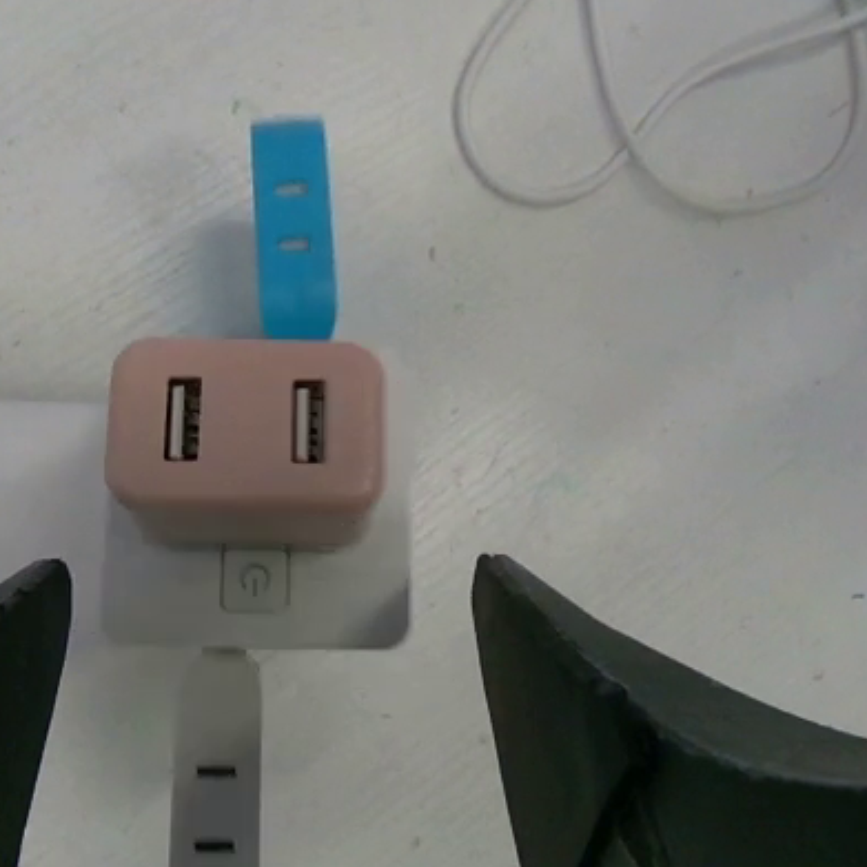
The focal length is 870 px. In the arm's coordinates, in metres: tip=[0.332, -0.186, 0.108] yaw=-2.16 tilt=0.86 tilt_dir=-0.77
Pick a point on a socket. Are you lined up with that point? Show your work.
Socket: pixel (253, 593)
Spot straight below the gripper: (262, 557)
Gap right in the picture ≈ -0.001 m
Gap up in the picture ≈ -0.007 m
Picture right, in the arm's axes = (cos(yaw), sin(yaw)) = (cos(-2.16), sin(-2.16)) = (-0.556, -0.831)
Picture up, in the arm's axes = (-sin(yaw), cos(yaw)) = (0.831, -0.556)
Move = gap right × picture right + gap up × picture up = -0.001 × (-0.556, -0.831) + (-0.007) × (0.831, -0.556) = (-0.005, 0.005) m
Target = tip + move = (0.332, -0.186) + (-0.005, 0.005) = (0.327, -0.181) m
Length of the move = √((-0.005)² + 0.005²) = 0.007 m
Lined up (within 0.02 m)? 0.007 < 0.02, so yes
